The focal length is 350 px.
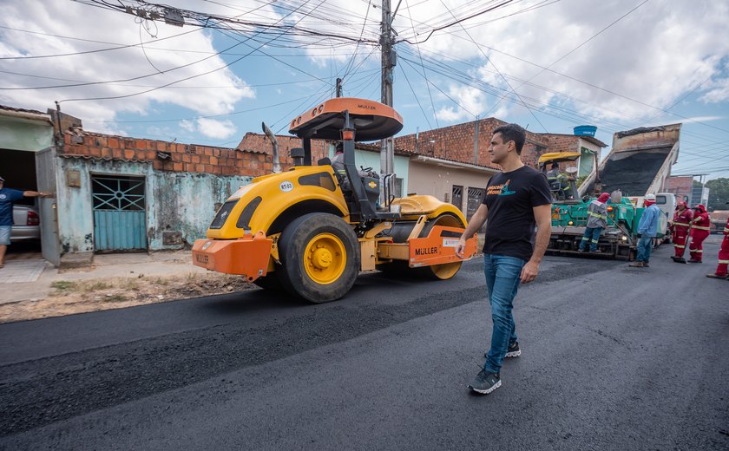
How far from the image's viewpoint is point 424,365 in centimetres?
258

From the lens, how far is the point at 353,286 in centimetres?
512

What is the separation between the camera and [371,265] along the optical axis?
488 cm

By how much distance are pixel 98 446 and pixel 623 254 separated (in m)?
10.4

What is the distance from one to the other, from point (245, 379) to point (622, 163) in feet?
55.7

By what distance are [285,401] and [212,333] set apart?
4.70 ft

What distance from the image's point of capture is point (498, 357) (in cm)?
227

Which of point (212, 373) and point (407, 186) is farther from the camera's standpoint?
point (407, 186)

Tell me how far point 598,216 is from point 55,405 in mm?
10080

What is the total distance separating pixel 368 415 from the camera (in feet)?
6.42

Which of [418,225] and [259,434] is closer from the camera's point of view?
[259,434]

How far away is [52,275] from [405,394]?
669 centimetres

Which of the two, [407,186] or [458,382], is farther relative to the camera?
[407,186]

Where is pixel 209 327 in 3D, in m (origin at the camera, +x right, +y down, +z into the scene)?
(-1.50, 0.99, 3.36)

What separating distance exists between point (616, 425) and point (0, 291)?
6927mm

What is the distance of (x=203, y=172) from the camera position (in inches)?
354

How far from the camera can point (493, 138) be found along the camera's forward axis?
2.50 metres

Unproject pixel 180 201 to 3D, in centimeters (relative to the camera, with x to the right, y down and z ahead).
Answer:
(-462, -60, 866)

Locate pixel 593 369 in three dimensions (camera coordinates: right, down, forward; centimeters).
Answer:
(171, 108, 258)

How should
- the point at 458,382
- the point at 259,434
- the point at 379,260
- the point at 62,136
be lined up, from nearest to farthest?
the point at 259,434 < the point at 458,382 < the point at 379,260 < the point at 62,136

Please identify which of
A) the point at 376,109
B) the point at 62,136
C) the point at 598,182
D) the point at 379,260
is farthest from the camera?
the point at 598,182

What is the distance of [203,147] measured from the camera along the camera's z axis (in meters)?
9.01

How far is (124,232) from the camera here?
8.24 metres
